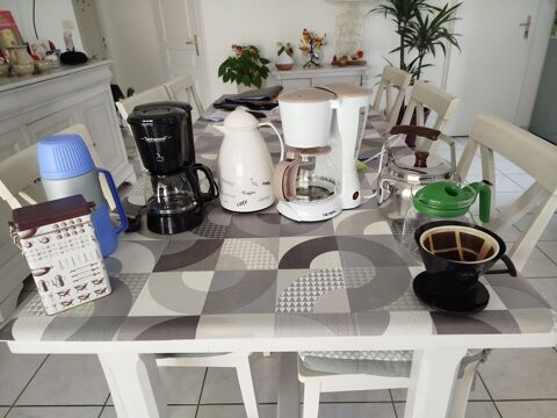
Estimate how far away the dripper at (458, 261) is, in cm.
66.3
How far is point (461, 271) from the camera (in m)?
0.611
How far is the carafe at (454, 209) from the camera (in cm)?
75.2
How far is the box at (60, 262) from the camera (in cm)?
66.8
